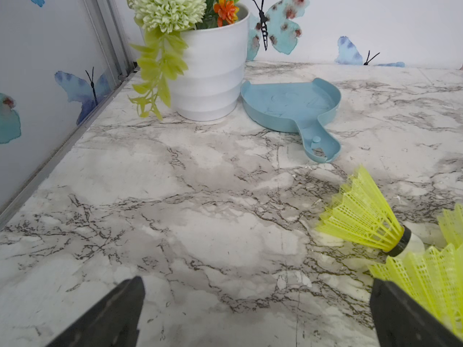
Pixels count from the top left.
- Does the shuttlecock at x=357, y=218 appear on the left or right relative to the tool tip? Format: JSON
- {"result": "right"}
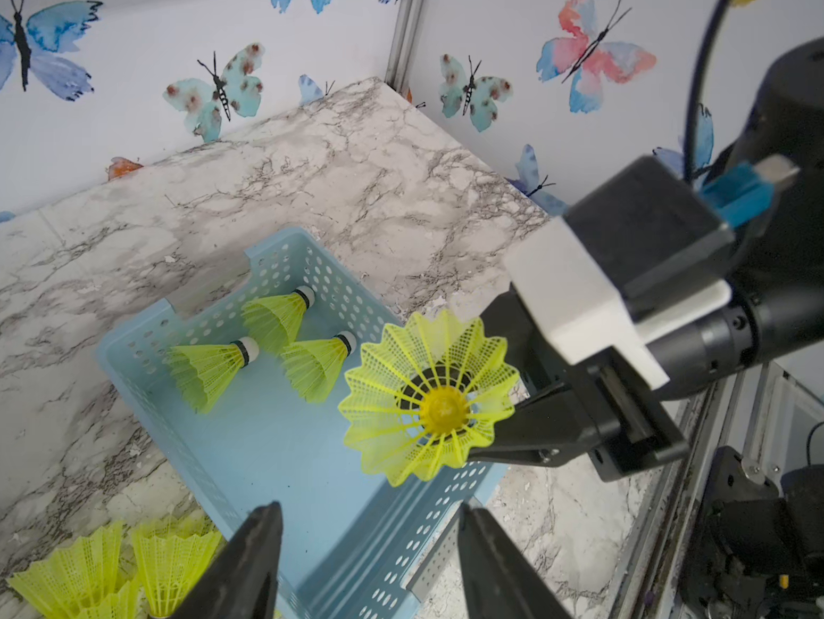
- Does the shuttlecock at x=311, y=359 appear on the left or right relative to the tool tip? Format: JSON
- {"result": "left"}
